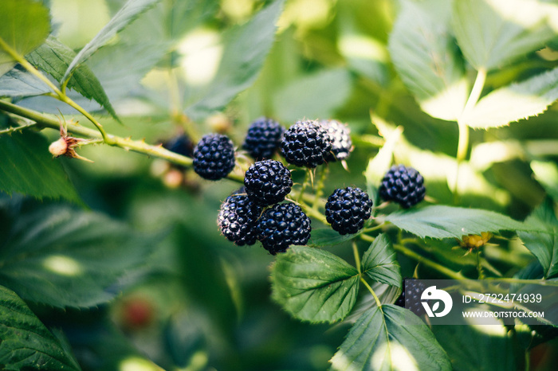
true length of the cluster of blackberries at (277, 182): 8.0 cm
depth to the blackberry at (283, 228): 12.9 cm
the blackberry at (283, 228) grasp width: 1.6 cm
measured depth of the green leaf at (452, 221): 13.3 cm
